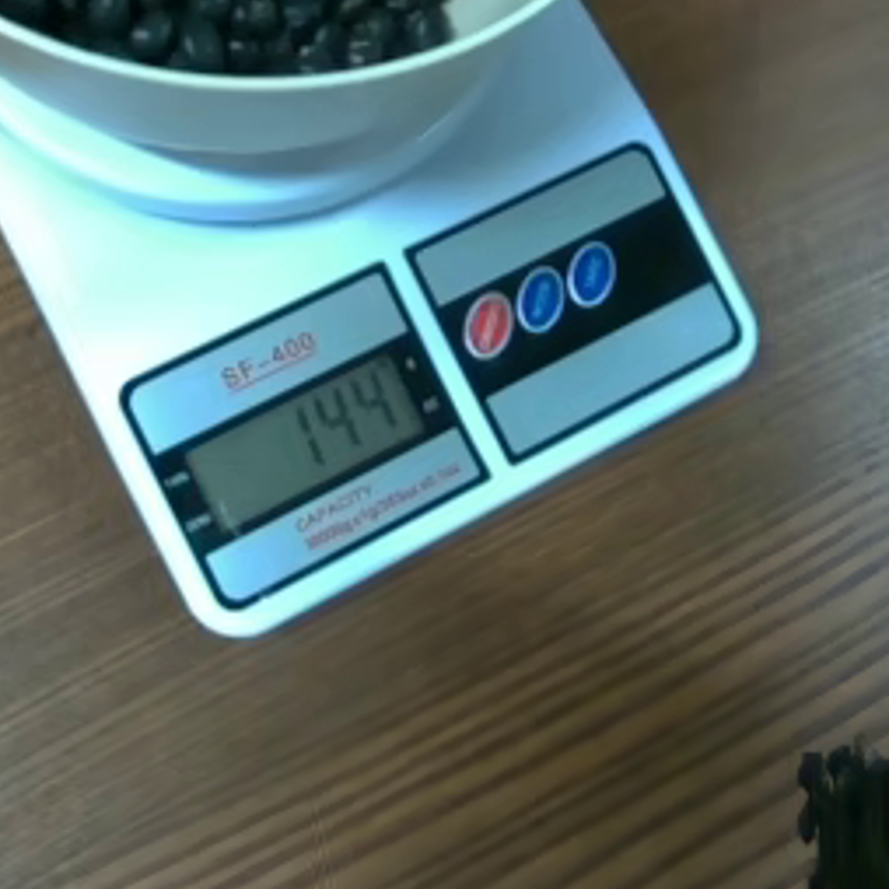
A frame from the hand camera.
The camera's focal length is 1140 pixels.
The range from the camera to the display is 25 cm.
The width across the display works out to 2 cm.
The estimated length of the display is 5 cm.
